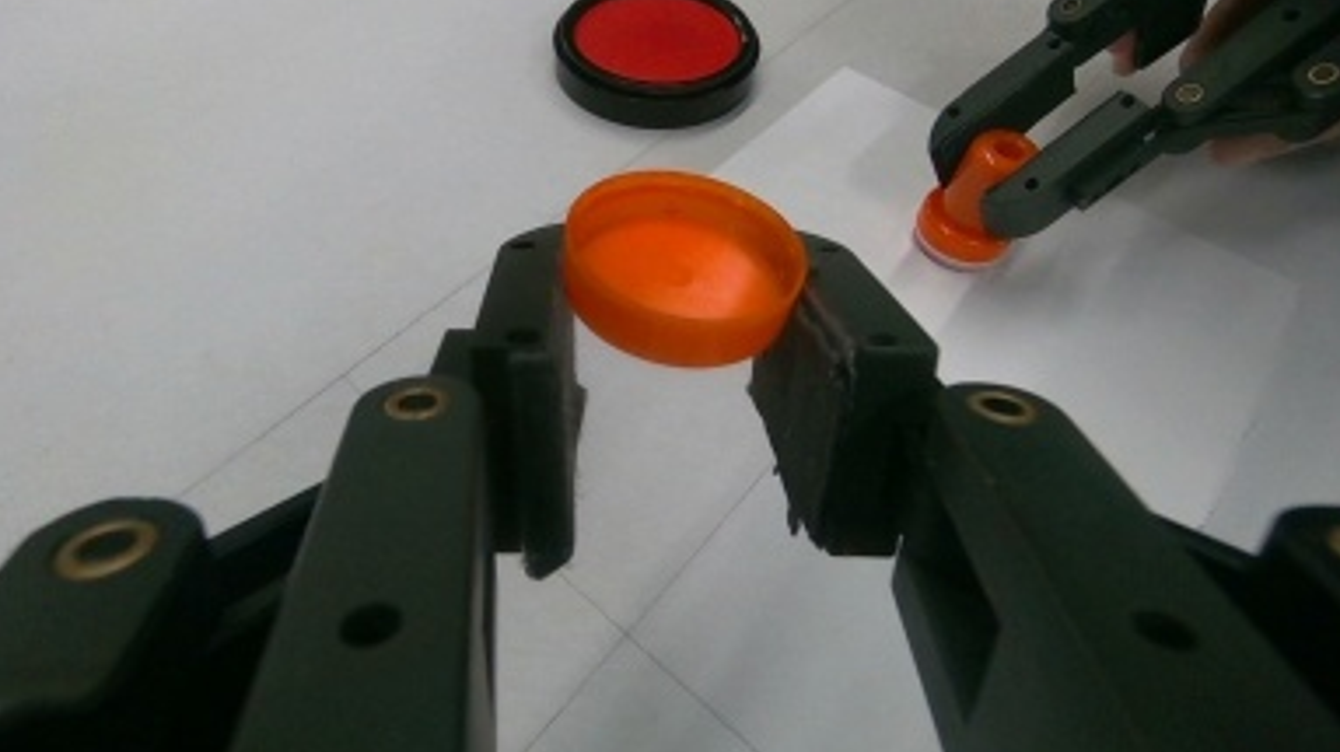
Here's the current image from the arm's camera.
Can the hand, opened 3 inches, get around the orange cap near <680, 267>?
a. Yes
b. No
Answer: a
Checking: how far is the orange cap near <680, 267> from my camera right now?
a. 34.4 inches
b. 3.9 inches
c. 16.7 inches
d. 8.1 inches
Answer: b
